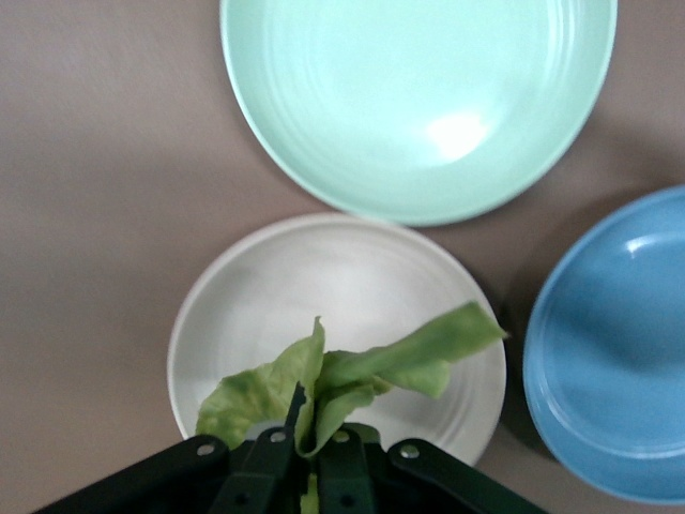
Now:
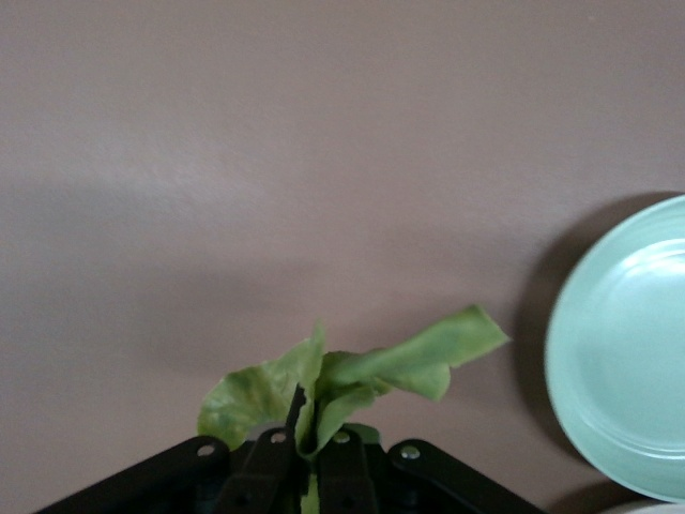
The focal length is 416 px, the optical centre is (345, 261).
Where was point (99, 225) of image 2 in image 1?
out of view
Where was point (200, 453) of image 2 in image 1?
on the gripper
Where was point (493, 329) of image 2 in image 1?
moved
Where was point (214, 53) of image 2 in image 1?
out of view
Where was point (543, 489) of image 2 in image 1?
[236, 210]
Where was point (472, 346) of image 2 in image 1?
moved
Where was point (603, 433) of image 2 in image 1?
[300, 132]
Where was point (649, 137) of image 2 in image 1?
out of view
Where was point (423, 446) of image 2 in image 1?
on the gripper
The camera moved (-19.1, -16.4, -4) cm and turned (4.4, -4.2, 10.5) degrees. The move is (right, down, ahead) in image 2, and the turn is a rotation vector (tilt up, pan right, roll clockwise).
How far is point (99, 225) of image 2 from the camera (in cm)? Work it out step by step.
Match in image 1: out of view, so can't triangulate
Depth ≈ 28.6 cm
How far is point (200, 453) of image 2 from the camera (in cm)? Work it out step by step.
Match in image 1: it moves with the camera, so can't triangulate
Depth ≈ 10.8 cm
